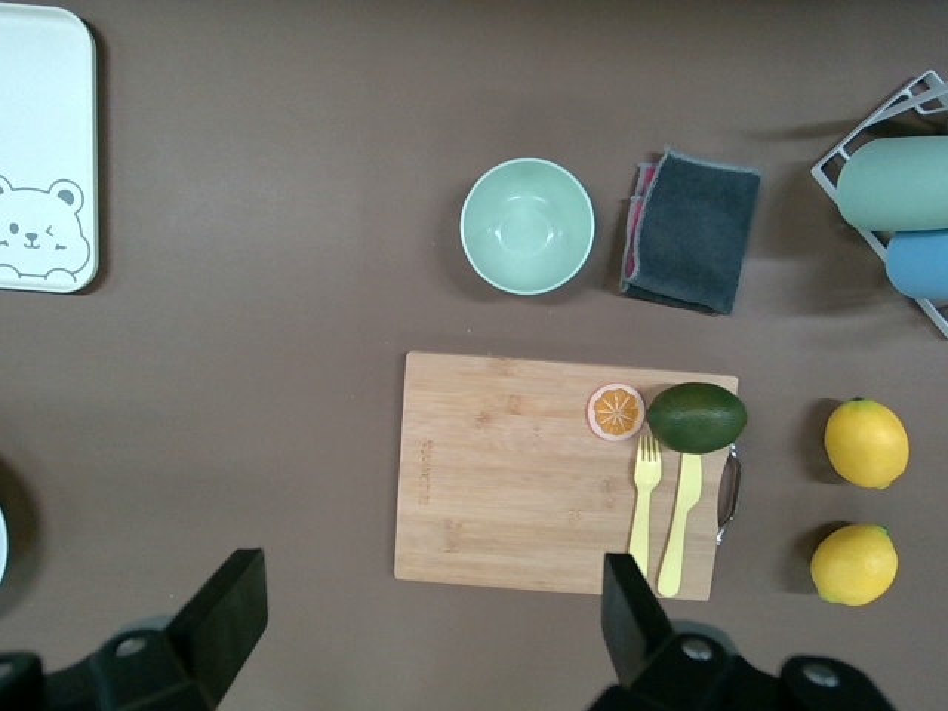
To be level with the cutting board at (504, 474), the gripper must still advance 40.8 cm.
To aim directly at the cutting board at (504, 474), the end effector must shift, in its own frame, down.
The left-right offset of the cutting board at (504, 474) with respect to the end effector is 4.2 cm right.
